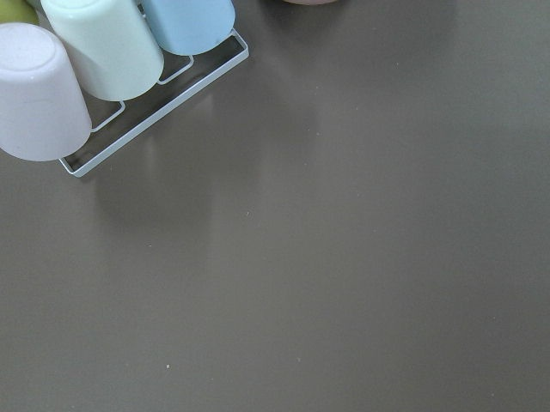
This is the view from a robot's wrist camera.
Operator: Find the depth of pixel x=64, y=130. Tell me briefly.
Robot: Estimated at 30.9 cm.
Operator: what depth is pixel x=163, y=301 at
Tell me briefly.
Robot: Estimated at 38.6 cm.
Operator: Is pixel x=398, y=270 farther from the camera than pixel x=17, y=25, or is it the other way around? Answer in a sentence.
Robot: My answer is pixel x=398, y=270.
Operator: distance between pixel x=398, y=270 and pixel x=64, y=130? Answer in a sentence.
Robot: They're about 31.7 cm apart.
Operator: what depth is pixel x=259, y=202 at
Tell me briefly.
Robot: Looks like 40.3 cm.
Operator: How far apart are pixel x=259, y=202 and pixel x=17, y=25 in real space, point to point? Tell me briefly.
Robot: 23.9 cm or so.
